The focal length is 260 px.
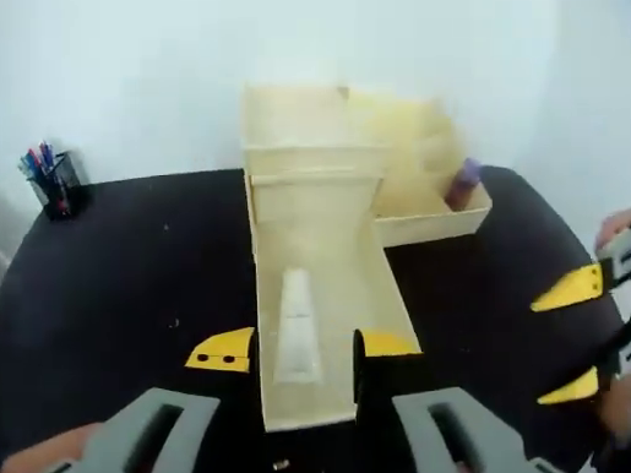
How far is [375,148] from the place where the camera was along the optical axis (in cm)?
21.9

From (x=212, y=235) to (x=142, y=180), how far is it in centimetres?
21.4

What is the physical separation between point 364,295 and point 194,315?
18.5 cm

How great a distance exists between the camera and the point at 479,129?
47.2 centimetres

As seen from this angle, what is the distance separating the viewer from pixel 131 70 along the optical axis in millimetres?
251

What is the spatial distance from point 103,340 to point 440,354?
362 mm

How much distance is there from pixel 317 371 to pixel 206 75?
1.311ft

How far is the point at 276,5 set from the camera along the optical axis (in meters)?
0.244

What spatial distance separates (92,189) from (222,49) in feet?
1.178

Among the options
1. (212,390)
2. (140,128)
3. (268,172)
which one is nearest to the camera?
(212,390)

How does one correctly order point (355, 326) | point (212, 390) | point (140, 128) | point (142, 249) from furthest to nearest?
1. point (140, 128)
2. point (142, 249)
3. point (355, 326)
4. point (212, 390)

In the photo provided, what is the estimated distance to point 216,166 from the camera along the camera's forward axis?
1.382 feet

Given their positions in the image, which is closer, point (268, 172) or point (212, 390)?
point (212, 390)

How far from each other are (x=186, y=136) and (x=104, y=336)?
1.065 ft

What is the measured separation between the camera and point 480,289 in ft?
0.970

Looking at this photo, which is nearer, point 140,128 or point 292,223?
point 292,223

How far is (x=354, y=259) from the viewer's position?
312 millimetres

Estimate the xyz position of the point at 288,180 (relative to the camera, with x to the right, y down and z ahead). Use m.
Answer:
(-0.024, -0.049, 0.225)

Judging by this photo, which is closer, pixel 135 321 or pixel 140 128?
pixel 135 321

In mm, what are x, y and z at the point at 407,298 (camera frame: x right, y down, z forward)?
(107, 73, 283)

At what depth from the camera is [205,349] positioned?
0.083 metres

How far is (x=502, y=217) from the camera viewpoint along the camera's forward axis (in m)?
0.412

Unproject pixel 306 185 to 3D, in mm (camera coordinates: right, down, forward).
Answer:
(-8, -47, 235)
